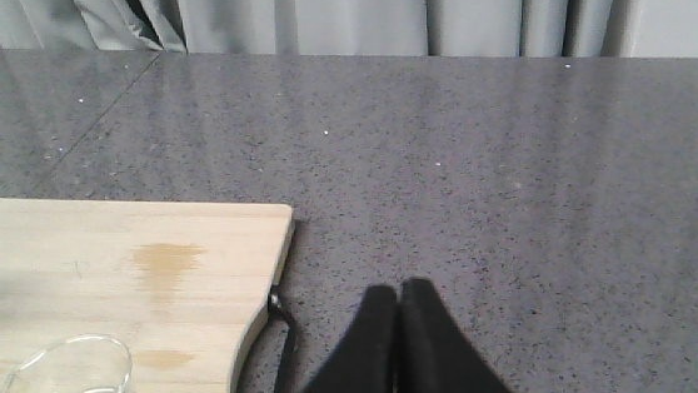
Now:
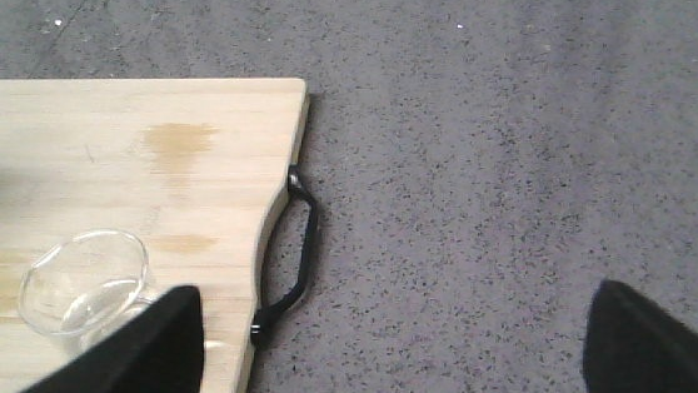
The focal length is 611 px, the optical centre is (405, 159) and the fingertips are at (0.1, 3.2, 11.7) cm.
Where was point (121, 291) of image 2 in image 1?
out of view
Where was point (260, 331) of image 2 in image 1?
out of view
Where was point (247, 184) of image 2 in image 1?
[228, 302]
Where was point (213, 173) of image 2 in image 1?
[196, 291]
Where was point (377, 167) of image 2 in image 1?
[355, 290]
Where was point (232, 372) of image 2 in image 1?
out of view
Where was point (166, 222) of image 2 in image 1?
[147, 337]
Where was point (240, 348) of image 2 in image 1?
out of view
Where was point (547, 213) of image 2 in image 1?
[518, 339]
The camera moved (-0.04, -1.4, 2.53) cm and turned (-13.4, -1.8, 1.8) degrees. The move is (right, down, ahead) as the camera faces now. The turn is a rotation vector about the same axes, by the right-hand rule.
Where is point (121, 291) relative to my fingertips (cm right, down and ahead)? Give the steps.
Match in image 1: out of view, so can't triangulate
Depth ~ 29.8 cm
Right of the camera ~ -13.7 cm
Down from the camera ~ 6.4 cm
From the fingertips = (right, down, depth) - fingertips = (-13.7, 6.4, 29.8) - (0.1, 3.2, 11.7) = (-13.8, 3.2, 18.1) cm
Between the fingers? no
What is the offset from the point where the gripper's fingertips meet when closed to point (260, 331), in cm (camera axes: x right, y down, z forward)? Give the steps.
Match in image 1: out of view, so can't triangulate
Depth ~ 29.1 cm
Right of the camera = (x - centre x) * depth / focal length = (260 - 405) * 29.1 / 611 = -6.9 cm
Down from the camera = (y - centre y) * depth / focal length = (331 - 159) * 29.1 / 611 = 8.2 cm
From the fingertips = (right, down, depth) - fingertips = (-6.9, 8.2, 29.1) - (0.1, 3.2, 11.7) = (-7.0, 5.0, 17.4) cm
Between the fingers? no
